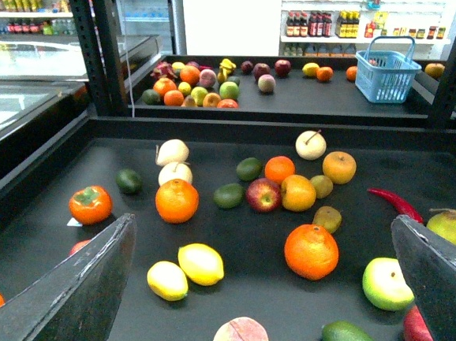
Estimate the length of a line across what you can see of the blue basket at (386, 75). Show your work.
True size: about 27.7 cm
Edge pixels: (357, 69), (420, 69)
Size in the image = 420 - 357 = 63 px
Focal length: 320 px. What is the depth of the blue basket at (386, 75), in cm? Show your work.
Distance = focal length * true size / size in the image = 320 * 27.7 / 63 = 140.7 cm
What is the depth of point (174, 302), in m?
0.548
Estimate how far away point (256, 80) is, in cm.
167.9
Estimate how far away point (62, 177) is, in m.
0.874
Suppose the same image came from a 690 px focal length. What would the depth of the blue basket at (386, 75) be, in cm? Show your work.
Distance = focal length * true size / size in the image = 690 * 27.7 / 63 = 303.4 cm
